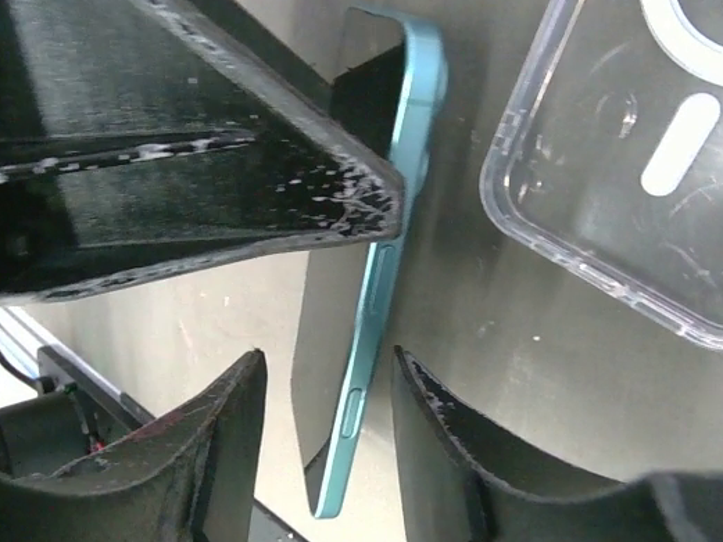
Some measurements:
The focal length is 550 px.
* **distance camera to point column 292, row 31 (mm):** 197
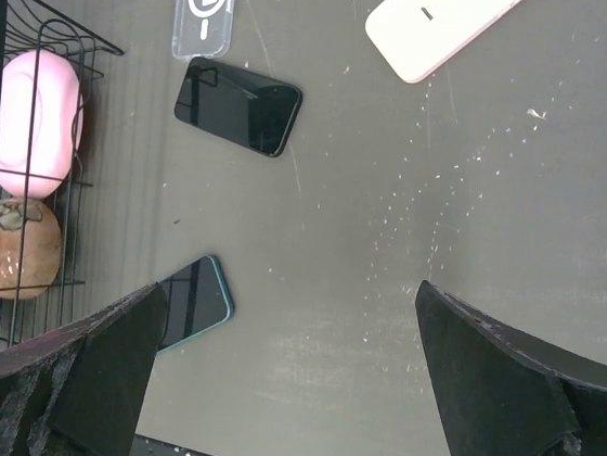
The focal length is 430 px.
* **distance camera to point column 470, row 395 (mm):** 104
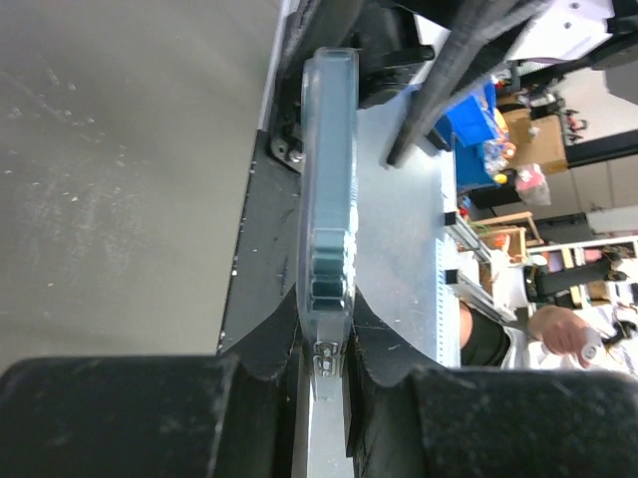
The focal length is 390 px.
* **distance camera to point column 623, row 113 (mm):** 4045
